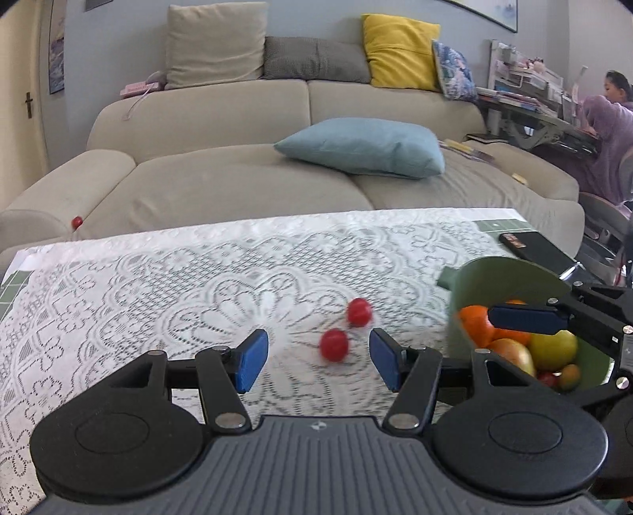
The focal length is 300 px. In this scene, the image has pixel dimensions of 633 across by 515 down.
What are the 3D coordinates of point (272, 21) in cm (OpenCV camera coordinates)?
(-21.2, -111.9, 100.6)

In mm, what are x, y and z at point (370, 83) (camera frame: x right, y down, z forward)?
(240, -833, 1164)

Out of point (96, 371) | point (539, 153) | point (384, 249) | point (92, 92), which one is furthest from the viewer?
point (539, 153)

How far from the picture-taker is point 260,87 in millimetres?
1055

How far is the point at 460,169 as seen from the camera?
844 millimetres

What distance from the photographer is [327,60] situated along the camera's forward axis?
1078mm

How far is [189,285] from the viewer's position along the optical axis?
0.369 metres

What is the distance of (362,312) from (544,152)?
1604 mm

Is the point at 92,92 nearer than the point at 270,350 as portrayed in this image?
No

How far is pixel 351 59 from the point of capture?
1105 mm

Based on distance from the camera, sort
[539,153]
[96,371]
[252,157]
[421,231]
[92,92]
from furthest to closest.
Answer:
[539,153] > [92,92] > [252,157] > [421,231] > [96,371]

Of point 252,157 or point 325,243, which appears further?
point 252,157

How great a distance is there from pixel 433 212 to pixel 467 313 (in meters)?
0.401

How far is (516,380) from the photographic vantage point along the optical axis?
2.62 inches

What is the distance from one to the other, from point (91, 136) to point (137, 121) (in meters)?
0.237

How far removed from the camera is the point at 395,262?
42.9cm

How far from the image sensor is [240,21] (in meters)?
0.908

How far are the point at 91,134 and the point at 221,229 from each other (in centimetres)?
103.9

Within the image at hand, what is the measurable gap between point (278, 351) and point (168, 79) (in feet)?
4.198

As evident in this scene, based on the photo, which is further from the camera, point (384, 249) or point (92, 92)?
point (92, 92)

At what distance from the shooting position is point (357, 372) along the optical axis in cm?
27.1

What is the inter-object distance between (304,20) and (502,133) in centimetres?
125.4

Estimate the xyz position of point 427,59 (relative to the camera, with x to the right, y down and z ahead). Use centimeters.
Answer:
(54.7, -102.5, 114.5)
